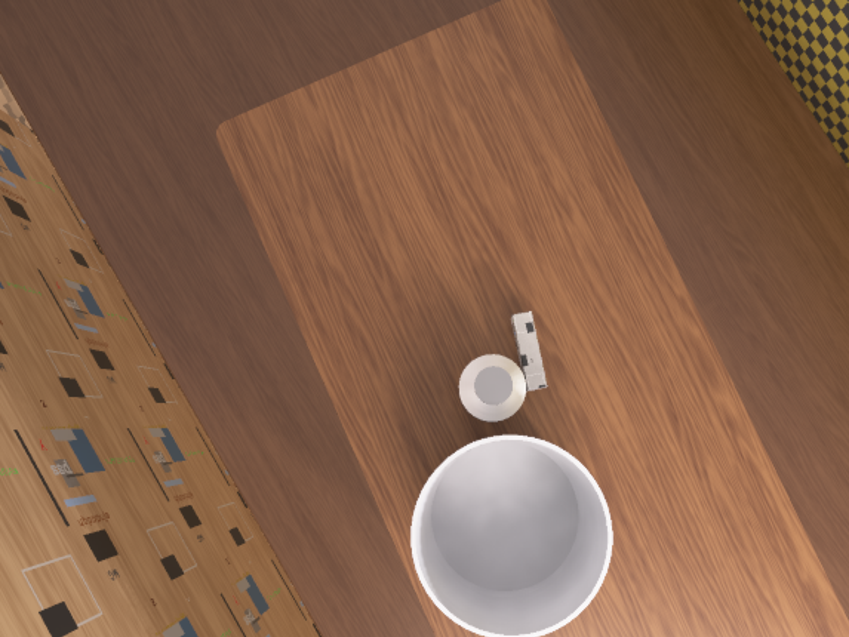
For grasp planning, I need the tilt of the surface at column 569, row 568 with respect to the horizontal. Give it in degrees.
86 deg
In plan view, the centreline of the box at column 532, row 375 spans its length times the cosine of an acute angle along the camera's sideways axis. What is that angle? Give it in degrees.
79 deg
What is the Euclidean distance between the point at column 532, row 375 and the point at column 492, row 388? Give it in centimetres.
10.4 centimetres
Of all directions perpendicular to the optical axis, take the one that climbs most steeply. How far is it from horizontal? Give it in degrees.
9 deg
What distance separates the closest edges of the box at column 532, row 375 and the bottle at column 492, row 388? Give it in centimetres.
0.5 centimetres
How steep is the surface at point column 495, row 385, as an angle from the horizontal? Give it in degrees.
0 deg
